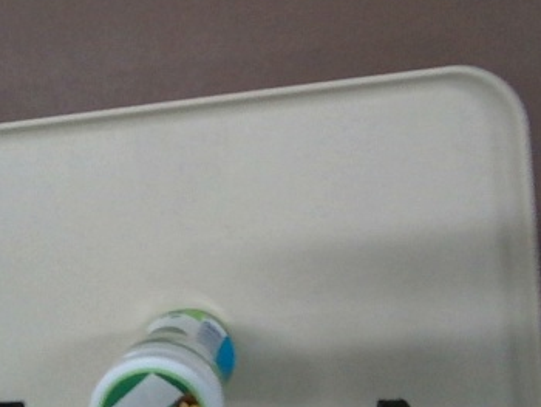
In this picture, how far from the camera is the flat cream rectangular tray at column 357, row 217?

12 inches.

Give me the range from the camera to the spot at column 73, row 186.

13 inches.

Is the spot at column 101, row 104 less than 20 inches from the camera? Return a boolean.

True

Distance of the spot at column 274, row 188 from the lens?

12 inches.

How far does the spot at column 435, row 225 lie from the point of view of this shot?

12 inches.

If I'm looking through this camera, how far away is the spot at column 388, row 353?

13 inches.

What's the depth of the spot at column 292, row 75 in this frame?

12 inches.

